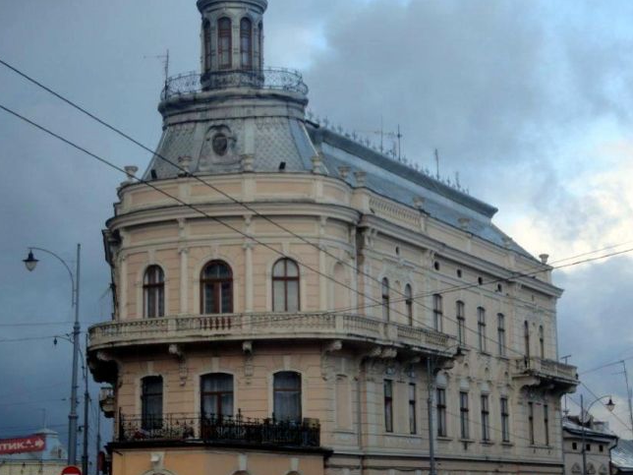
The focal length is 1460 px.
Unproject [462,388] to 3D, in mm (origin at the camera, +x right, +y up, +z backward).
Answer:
(6353, -6588, -63756)

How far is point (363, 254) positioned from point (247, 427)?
31.4 feet

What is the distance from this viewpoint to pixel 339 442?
52.4 metres

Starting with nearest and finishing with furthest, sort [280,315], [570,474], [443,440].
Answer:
[280,315]
[443,440]
[570,474]

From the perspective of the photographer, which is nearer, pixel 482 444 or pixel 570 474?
pixel 482 444

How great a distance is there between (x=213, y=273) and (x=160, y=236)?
2.57 metres

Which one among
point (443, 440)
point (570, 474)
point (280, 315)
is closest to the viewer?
point (280, 315)

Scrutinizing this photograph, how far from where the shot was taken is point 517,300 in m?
70.8

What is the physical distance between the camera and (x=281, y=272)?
52623 mm

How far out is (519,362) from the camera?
69.5m

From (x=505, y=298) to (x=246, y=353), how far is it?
21.5 meters

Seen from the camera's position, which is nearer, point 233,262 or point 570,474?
point 233,262

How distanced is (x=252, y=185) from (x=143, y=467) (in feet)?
39.4

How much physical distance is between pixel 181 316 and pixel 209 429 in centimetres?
529

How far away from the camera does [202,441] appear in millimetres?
44610

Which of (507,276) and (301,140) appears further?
(507,276)

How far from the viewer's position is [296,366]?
2041 inches

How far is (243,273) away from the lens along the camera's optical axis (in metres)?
52.2

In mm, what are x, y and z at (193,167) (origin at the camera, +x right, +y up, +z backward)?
(-4621, 2614, -54756)

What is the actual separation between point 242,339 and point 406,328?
766 cm

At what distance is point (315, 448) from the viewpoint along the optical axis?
5021 centimetres

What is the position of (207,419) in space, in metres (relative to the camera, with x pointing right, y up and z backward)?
(-3.64, -6.10, -49.17)

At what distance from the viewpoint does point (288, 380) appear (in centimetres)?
5196
